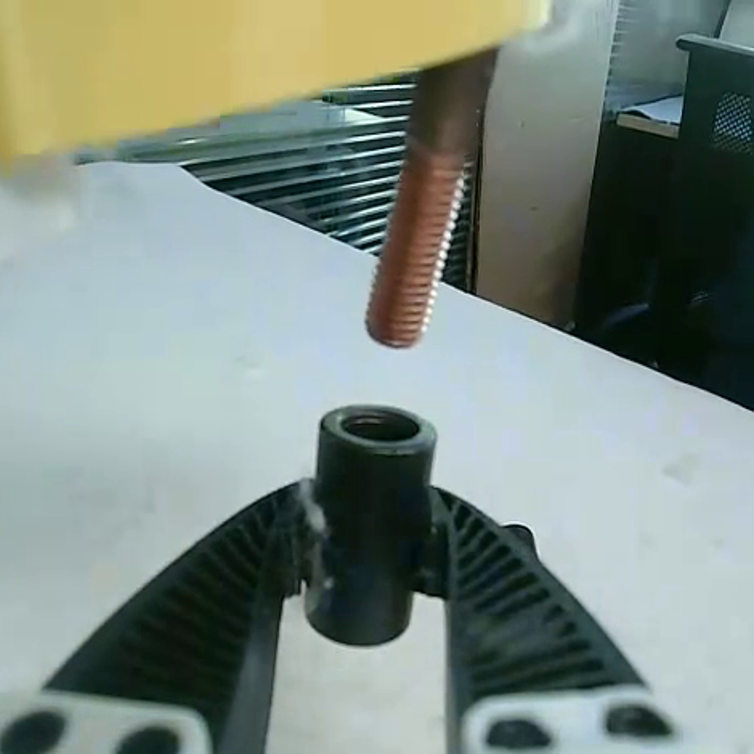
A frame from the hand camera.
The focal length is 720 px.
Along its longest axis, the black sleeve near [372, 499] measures 1.7 in.
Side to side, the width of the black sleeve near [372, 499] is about 0.8 in.
